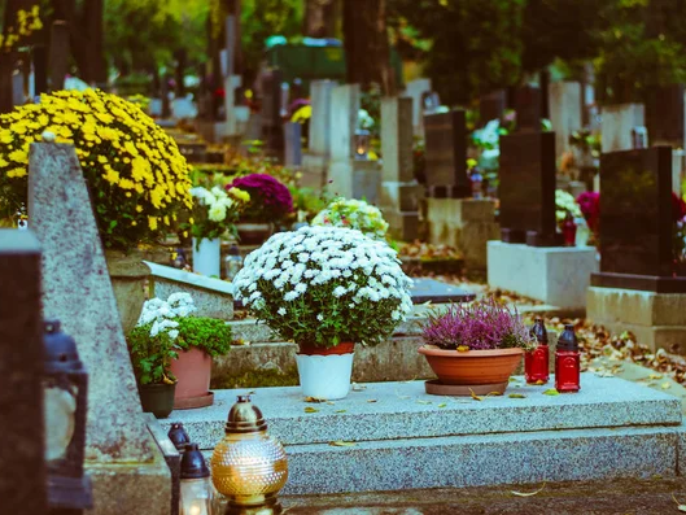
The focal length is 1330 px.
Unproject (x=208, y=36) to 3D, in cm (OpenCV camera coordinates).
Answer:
(-419, -685, 4121)

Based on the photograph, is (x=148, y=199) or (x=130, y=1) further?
(x=130, y=1)

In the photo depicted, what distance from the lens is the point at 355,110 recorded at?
745 inches

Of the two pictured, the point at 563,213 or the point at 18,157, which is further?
the point at 563,213

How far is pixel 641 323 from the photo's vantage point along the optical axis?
12905 millimetres

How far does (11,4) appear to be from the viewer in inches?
792

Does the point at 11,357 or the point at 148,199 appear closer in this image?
the point at 11,357

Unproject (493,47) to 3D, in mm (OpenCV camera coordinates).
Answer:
(4226, -5903, 37327)

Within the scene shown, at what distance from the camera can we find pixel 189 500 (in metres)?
6.02

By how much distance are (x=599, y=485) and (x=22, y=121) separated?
12.6ft

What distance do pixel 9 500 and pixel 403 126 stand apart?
14.6 meters

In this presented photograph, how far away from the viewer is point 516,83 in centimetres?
3755

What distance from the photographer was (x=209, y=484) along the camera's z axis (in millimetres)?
6096

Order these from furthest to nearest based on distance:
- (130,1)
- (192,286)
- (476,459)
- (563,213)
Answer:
(130,1), (563,213), (192,286), (476,459)

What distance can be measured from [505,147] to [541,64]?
93.8 feet

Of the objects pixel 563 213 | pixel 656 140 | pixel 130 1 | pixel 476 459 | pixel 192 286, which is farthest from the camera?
pixel 130 1

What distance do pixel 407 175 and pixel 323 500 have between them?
11038 millimetres

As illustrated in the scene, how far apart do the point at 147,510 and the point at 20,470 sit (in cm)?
172

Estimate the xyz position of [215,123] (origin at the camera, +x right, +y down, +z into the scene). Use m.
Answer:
(-2.54, -2.67, 26.52)

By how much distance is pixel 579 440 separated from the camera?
7.77 meters

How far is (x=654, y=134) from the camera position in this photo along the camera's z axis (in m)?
25.5

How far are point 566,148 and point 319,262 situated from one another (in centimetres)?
1634

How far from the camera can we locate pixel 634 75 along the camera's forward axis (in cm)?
3752
